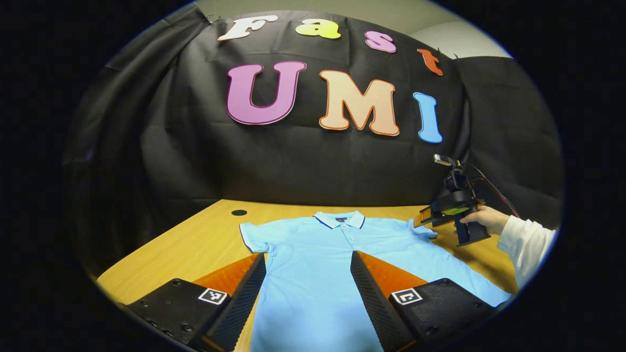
> I want to know how far pixel (x=210, y=220) is from the camera. Report lengths in cm. Tell me briefly.
Roughly 43.3 centimetres.
> What is the direct line distance between pixel (x=210, y=220) and pixel (x=371, y=67)? Report lengths in cm. Tell me briefly.
roughly 91.3 centimetres
> Between pixel (x=448, y=233) and pixel (x=304, y=283), how far is it? Report lengths in cm. Tell me briefly.
The distance is about 47.4 centimetres.
> Between pixel (x=448, y=233) and pixel (x=232, y=70), which is at greater depth? Tell me briefly.
Pixel (x=232, y=70) lies farther out.
> Relative to the camera, is pixel (x=167, y=220) nearer than pixel (x=200, y=275)? Write 1 for yes and 0 for no.
0
> Check if pixel (x=304, y=283) is closer to camera than pixel (x=371, y=67). Write 1 for yes and 0 for no.
1
